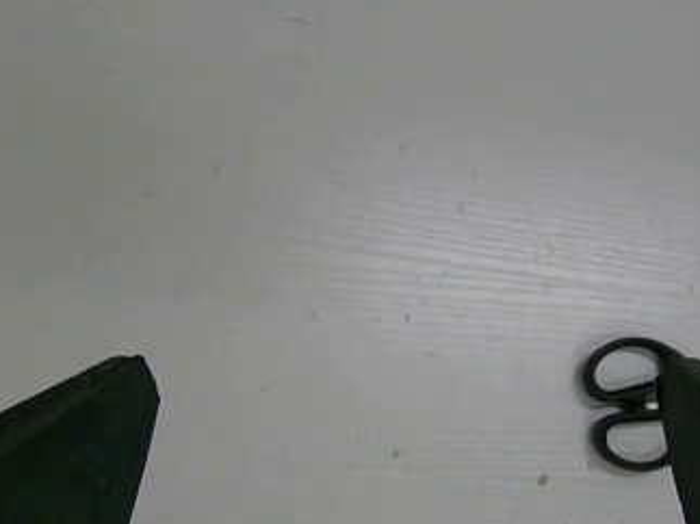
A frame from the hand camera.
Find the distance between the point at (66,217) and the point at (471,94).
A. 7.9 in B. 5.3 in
A
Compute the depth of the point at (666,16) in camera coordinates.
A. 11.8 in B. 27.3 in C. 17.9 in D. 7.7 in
C
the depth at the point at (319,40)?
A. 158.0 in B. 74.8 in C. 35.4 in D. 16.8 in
D
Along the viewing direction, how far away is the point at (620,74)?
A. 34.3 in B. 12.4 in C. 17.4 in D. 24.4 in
C
